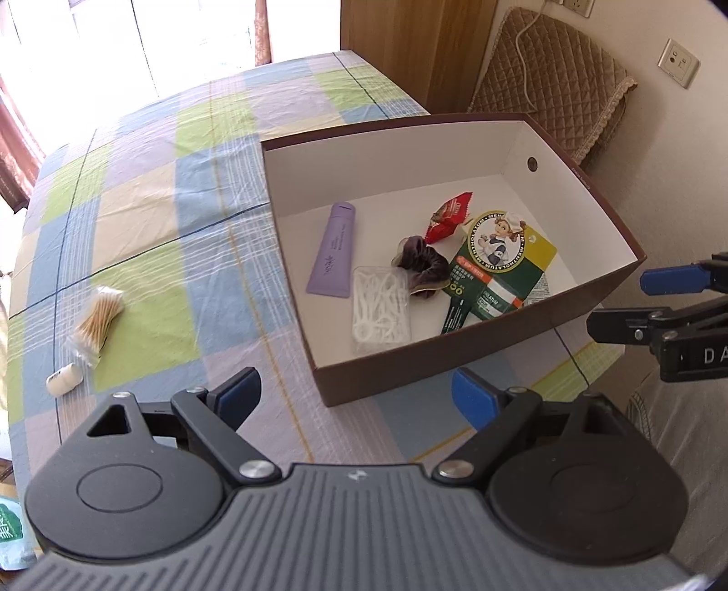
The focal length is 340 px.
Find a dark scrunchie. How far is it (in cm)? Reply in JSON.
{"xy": [420, 263], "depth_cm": 34.3}
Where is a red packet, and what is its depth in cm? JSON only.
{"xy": [448, 216], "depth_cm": 35.4}
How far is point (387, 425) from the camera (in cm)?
28.8
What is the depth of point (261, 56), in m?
1.229
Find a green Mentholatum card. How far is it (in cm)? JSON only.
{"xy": [495, 263], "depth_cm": 33.1}
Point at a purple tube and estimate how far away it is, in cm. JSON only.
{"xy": [331, 250], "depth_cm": 35.9}
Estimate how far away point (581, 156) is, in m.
0.628
